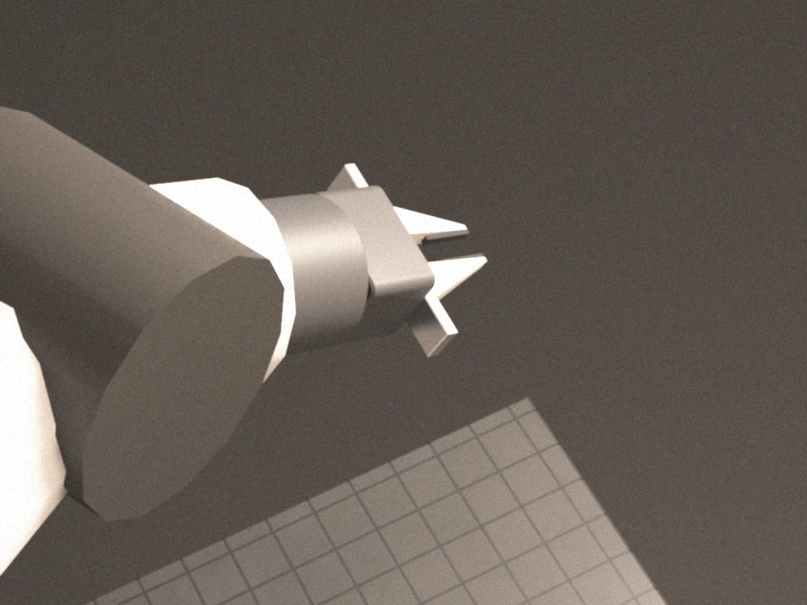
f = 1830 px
How far is the point at (701, 13) from where the picture was taken?
[1] 1.05 m [2] 0.23 m [3] 2.21 m [4] 0.50 m
=> [3]
Which is at less depth: the point at (562, 189) or the point at (205, 210)?
[1] the point at (205, 210) [2] the point at (562, 189)
=> [1]
Along the viewing direction, how far away is the point at (248, 69)?
[1] 2.17 m [2] 10.01 m [3] 4.66 m
=> [1]
Estimate the distance from the camera to the point at (156, 214).
[1] 0.60 m [2] 1.28 m
=> [1]
What's the distance to the point at (242, 177) from the camera position?
[1] 2.08 m [2] 3.84 m
=> [1]
Tell me how far it is between the point at (205, 210) and the point at (313, 263).
[1] 0.05 m [2] 0.02 m [3] 0.03 m
=> [1]
